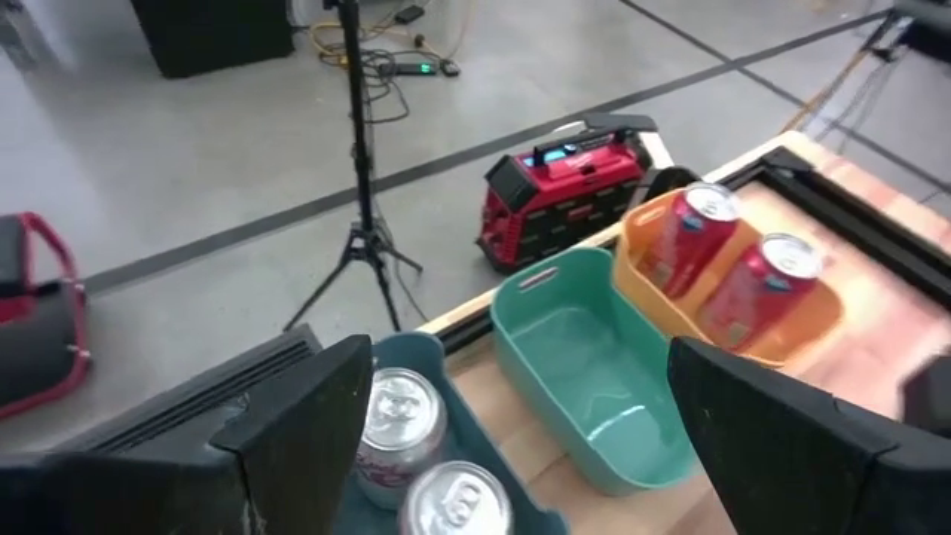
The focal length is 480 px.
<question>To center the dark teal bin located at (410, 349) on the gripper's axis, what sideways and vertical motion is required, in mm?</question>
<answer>Aligning the claw with the dark teal bin located at (410, 349) in gripper coordinates takes 67 millimetres to the left and 138 millimetres down.</answer>
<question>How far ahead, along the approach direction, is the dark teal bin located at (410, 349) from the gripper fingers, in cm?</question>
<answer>Estimated 25.0 centimetres.</answer>
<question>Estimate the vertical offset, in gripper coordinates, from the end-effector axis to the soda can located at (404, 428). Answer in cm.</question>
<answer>The TCP, moving up or down in the gripper frame to center on the soda can located at (404, 428), needs to go 13.4 centimetres down.</answer>
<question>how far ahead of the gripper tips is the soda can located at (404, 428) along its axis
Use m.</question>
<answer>Still 0.146 metres.</answer>
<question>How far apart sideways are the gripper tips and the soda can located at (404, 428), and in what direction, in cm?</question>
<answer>Close to 5.6 centimetres to the left.</answer>
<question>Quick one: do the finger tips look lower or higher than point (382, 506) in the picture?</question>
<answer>The finger tips are higher in the picture.</answer>
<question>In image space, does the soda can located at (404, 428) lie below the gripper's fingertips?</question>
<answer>Yes.</answer>
